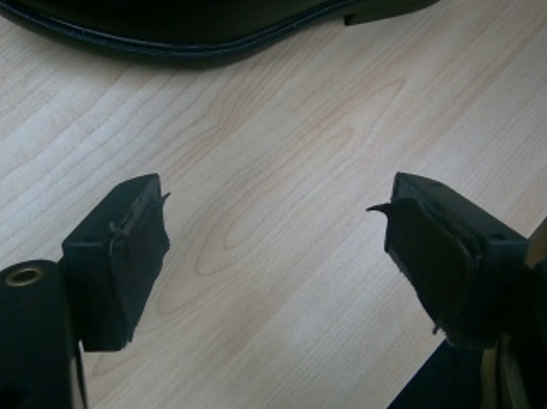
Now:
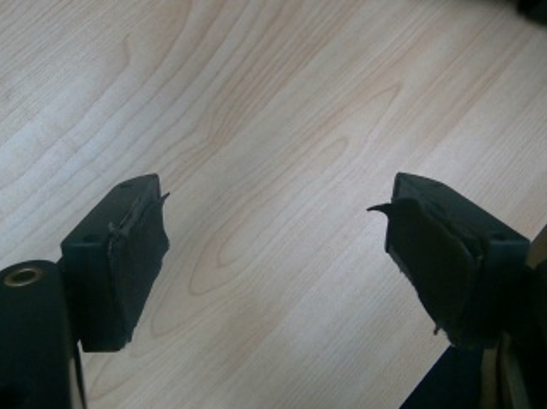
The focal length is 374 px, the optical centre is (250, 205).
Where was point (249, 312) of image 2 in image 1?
[253, 294]
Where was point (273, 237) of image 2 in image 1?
[278, 221]
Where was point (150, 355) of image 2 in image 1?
[155, 332]
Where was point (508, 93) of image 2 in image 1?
[509, 90]
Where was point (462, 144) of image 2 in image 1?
[463, 138]
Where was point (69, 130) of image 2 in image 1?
[84, 113]
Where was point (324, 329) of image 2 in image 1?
[327, 313]
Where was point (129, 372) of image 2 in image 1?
[134, 349]
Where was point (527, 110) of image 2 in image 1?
[527, 107]
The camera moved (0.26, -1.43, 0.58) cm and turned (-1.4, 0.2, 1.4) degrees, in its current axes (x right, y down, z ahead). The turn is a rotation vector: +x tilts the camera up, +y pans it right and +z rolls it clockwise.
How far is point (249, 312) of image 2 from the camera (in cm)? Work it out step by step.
Same point in image 1: (253, 294)
Lens distortion: small
Corrected for the turn = (253, 294) rotated by (1.4, -0.2, -1.4) degrees = (254, 284)
Parallax in y = 284 - 312 = -28 px
Pixels from centre = 284 - 205 = 79 px
Depth = (focal length · move down - pixels from centre · move ahead) / parallax = (374 · (-1.43) - 79 · 0.58) / (-28) = (-534.82 - 45.82) / (-28) = -580.64 / (-28) = 20.7 cm
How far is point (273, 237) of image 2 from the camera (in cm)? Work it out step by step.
Same point in image 1: (278, 221)
Lens distortion: small
Corrected for the turn = (278, 221) rotated by (1.4, -0.2, -1.4) degrees = (277, 211)
Parallax in y = 211 - 237 = -26 px
Pixels from centre = 211 - 205 = 6 px
Depth = (focal length · move down - pixels from centre · move ahead) / parallax = (374 · (-1.43) - 6 · 0.58) / (-26) = (-534.82 - 3.48) / (-26) = -538.3 / (-26) = 20.7 cm
